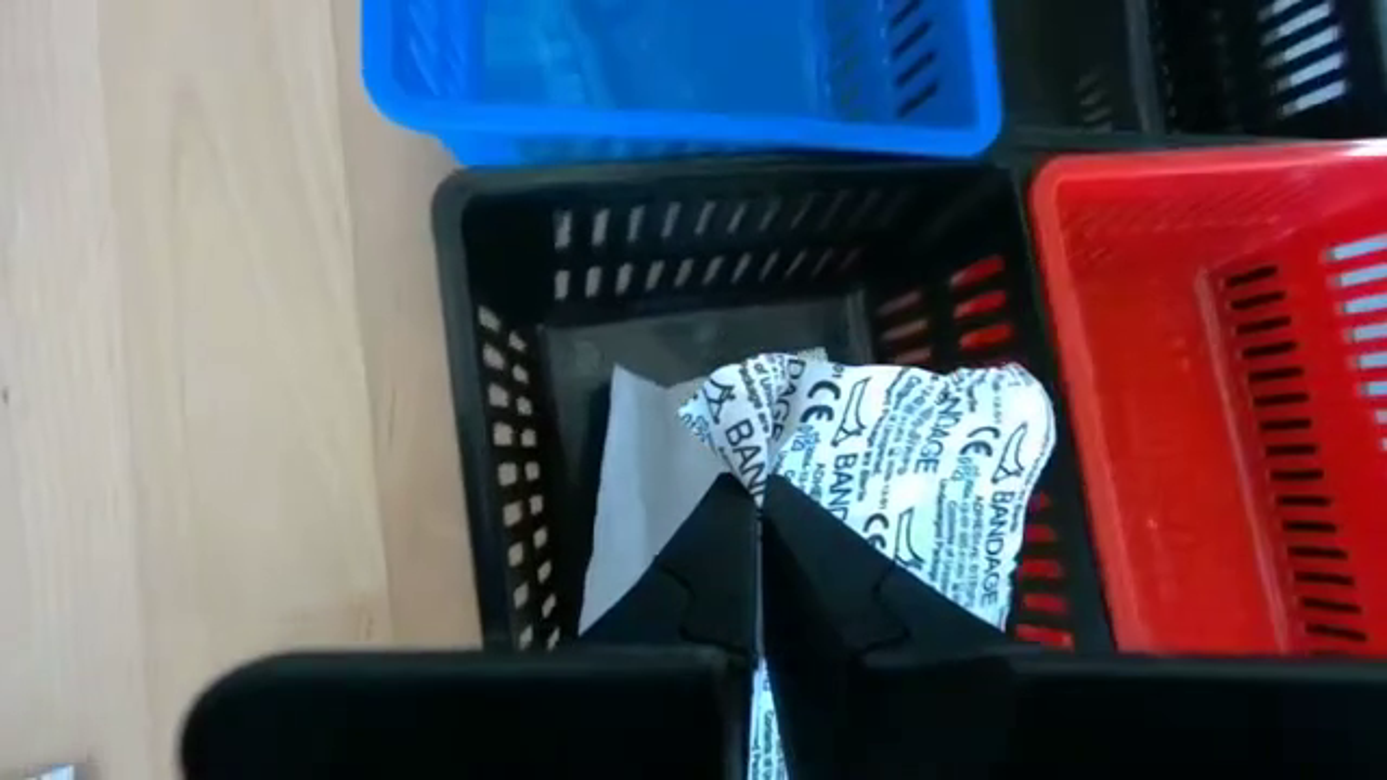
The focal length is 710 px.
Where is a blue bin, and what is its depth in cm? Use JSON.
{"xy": [536, 79], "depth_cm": 17.3}
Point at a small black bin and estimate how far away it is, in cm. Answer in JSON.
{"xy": [662, 269], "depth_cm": 15.5}
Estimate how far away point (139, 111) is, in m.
0.154
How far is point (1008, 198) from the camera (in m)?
0.136
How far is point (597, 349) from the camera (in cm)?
16.6
